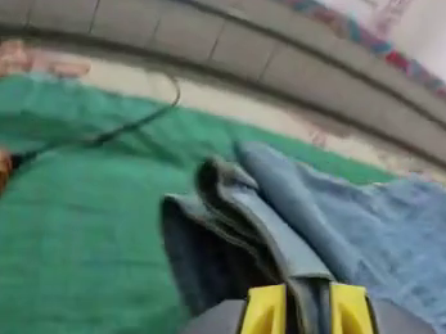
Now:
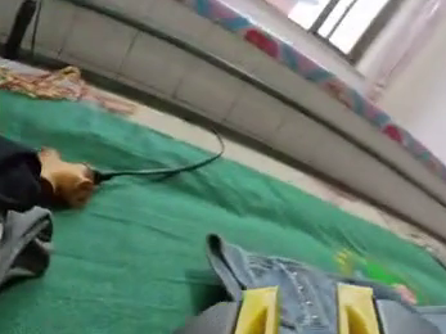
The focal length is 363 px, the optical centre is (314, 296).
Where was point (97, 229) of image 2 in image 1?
[10, 216]
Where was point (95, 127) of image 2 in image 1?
[30, 102]
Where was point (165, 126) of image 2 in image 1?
[118, 81]
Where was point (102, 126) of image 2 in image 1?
[38, 98]
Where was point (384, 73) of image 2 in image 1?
out of view
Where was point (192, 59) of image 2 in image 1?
[165, 3]
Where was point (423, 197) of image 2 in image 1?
[434, 129]
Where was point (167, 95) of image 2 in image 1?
[144, 43]
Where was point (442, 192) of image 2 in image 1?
out of view
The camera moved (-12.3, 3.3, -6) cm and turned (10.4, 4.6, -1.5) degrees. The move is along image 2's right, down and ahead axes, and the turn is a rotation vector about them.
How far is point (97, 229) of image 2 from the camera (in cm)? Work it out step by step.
In image 1: (10, 216)
Lens distortion: too large to triangulate
Estimated depth ≈ 36.5 cm
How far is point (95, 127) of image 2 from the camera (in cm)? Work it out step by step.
In image 1: (30, 102)
Lens distortion: too large to triangulate
Estimated depth ≈ 50.2 cm
